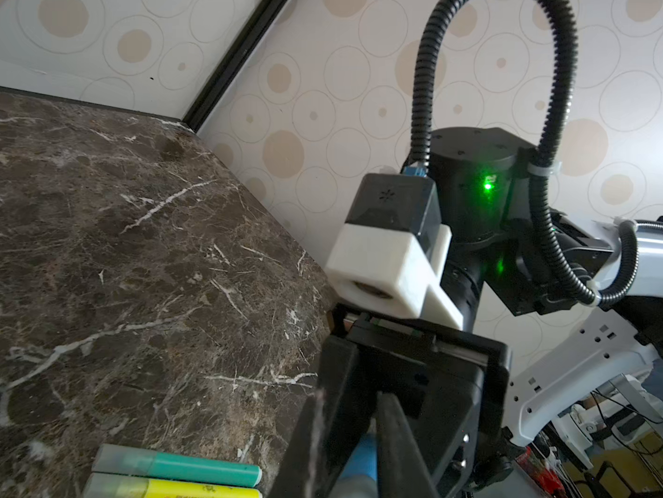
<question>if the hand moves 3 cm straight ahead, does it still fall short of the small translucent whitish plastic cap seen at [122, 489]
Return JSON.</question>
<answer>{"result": true}</answer>
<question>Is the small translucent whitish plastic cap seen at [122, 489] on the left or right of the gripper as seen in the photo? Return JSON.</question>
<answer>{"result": "left"}</answer>
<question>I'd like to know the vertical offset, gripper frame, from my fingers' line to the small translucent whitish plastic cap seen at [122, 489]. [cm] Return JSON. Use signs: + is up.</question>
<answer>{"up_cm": -15.4}</answer>
